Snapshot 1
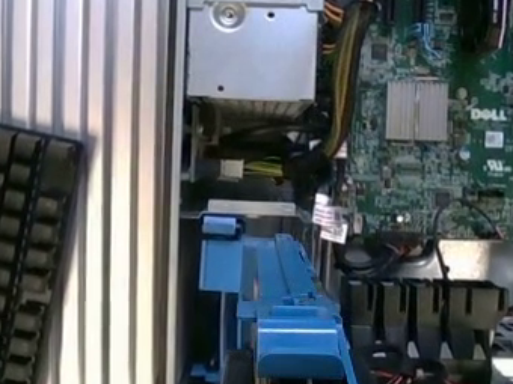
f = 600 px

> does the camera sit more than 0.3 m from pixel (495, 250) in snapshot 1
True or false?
true
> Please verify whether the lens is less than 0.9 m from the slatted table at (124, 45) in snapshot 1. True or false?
true
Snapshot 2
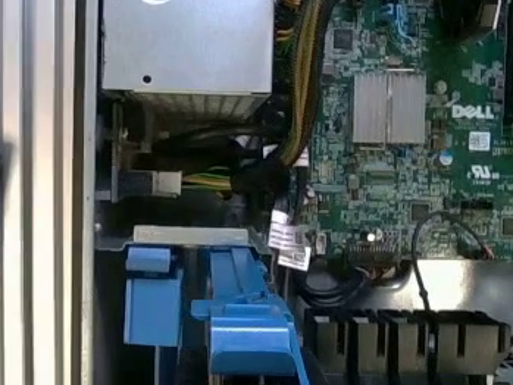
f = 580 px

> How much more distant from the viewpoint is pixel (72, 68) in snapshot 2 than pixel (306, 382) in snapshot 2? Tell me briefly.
Depth difference is 0.25 m.
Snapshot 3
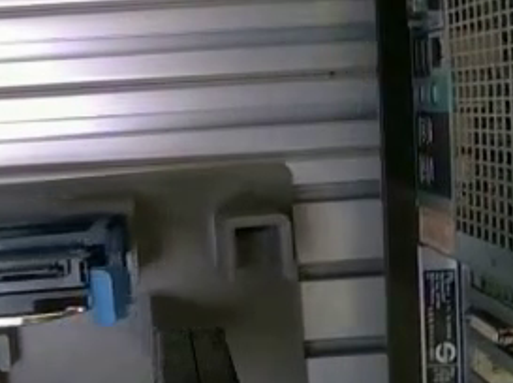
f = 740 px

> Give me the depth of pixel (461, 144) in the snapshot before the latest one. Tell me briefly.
It's about 0.37 m away.
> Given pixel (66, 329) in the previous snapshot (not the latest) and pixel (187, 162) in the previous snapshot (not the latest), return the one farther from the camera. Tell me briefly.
It would be pixel (66, 329) in the previous snapshot (not the latest).
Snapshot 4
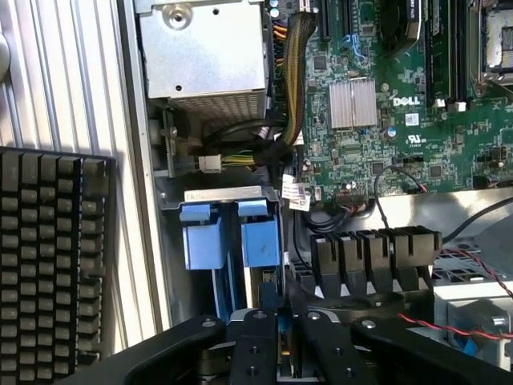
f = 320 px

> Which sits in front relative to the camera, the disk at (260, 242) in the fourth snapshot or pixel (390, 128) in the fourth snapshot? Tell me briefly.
Pretty sure it's the disk at (260, 242) in the fourth snapshot.
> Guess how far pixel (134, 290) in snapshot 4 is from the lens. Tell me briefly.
It's about 0.36 m away.
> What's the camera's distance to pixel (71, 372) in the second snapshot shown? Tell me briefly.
0.38 m or so.
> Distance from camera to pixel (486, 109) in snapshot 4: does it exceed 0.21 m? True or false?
true
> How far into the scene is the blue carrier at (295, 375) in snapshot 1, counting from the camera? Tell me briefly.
Around 0.12 m.
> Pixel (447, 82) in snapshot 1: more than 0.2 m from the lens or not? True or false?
true
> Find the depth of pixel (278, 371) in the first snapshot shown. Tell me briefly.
Around 0.12 m.
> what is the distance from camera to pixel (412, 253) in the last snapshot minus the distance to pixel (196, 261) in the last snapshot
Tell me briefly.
About 0.06 m further away.
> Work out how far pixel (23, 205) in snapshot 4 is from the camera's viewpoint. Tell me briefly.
The depth is 0.31 m.
